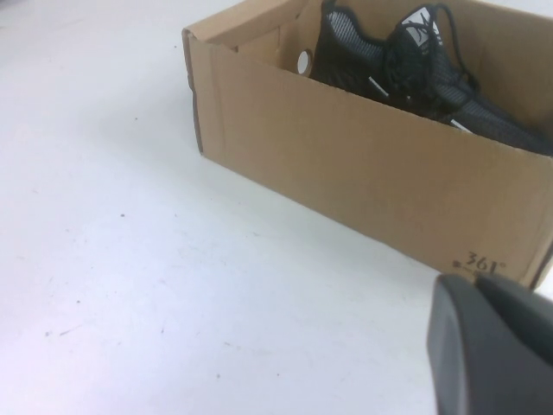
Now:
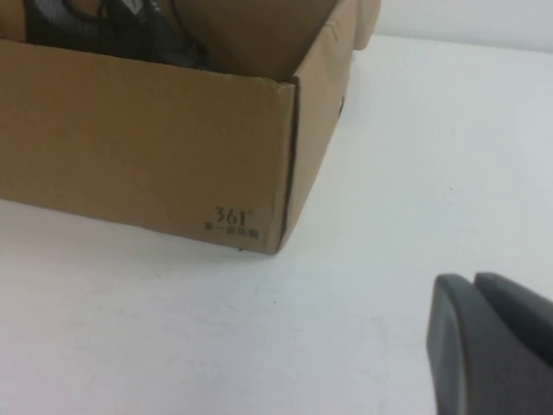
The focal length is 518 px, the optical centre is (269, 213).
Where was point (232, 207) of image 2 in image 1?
[485, 256]
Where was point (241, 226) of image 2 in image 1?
[490, 274]
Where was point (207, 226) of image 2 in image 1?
[455, 265]
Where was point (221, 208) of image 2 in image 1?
[474, 254]
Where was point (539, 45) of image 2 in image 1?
out of view
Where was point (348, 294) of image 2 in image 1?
out of view
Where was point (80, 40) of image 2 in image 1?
[362, 62]
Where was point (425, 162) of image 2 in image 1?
out of view
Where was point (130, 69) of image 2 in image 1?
[423, 126]
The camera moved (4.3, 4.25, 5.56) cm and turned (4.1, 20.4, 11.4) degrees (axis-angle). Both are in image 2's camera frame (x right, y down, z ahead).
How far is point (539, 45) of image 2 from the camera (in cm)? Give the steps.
In image 1: out of view, so can't triangulate
Depth by eye ≈ 67.8 cm
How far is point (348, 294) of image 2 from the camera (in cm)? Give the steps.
In image 1: out of view, so can't triangulate
Depth by eye ≈ 32.0 cm
